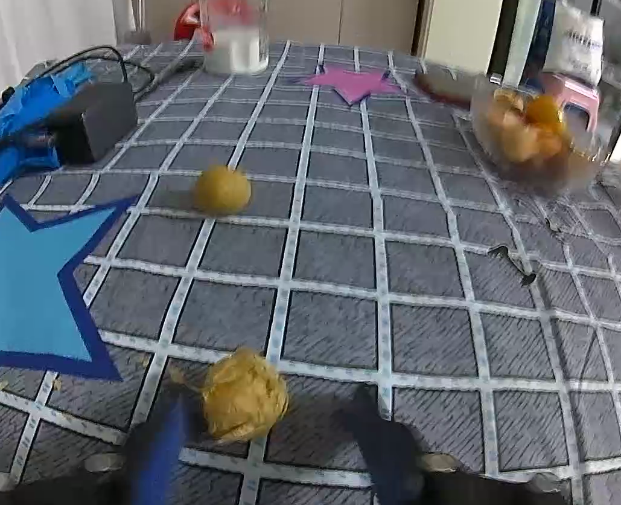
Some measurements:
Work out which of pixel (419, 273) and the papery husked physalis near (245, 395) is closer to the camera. The papery husked physalis near (245, 395).
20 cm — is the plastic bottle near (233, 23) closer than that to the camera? No.
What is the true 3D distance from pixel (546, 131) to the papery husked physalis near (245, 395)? 27.0 cm.
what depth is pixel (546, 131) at 22.8 cm.
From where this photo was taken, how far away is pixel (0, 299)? 13.7 cm.
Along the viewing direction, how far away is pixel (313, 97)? 30.8 cm.
